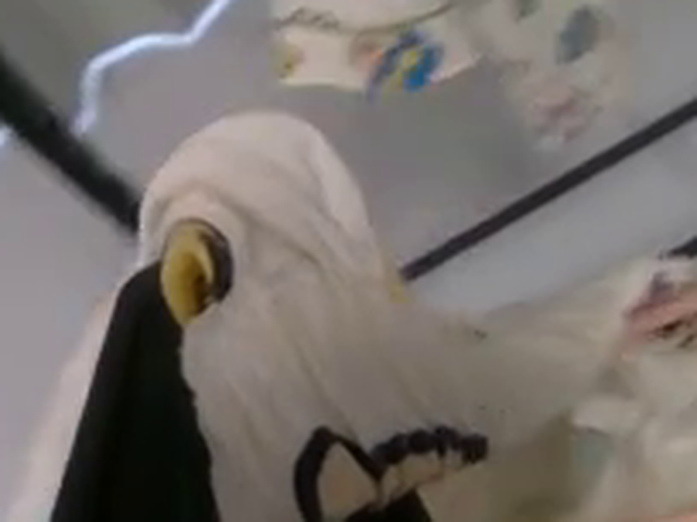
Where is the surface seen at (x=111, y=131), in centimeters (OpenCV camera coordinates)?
(-33.6, -18.4, 154.8)

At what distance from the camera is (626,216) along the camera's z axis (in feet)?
4.235

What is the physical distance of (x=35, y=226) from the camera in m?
1.505

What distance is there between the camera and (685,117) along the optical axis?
51.87 inches

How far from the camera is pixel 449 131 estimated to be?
139.3cm

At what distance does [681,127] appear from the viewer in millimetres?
1315

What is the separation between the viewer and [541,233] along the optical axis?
131.1 centimetres

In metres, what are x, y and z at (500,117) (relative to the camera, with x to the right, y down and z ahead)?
(0.170, -0.166, 1.379)

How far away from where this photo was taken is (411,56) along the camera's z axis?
0.590 metres

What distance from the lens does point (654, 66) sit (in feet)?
4.409

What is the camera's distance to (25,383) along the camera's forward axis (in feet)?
4.641
